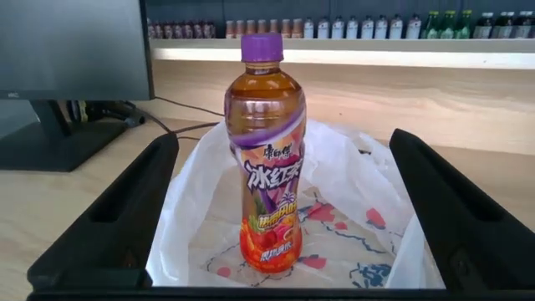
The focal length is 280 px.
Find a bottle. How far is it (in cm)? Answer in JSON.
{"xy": [264, 95], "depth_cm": 19.1}
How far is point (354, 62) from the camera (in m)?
0.37
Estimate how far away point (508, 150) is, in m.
0.46
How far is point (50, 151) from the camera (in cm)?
50.4
